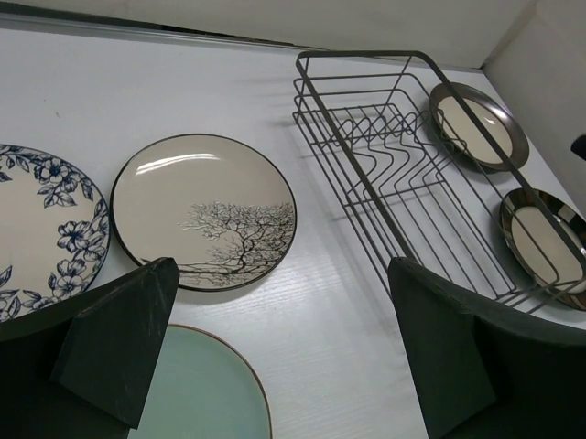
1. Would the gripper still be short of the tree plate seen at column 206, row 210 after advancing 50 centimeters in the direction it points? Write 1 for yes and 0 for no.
0
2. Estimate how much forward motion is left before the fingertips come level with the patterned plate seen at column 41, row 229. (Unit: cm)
14.2 centimeters.
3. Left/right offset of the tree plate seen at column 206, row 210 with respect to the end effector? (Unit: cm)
Left 10.1 centimeters.
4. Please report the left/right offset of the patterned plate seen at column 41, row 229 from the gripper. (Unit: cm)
Left 25.1 centimeters.
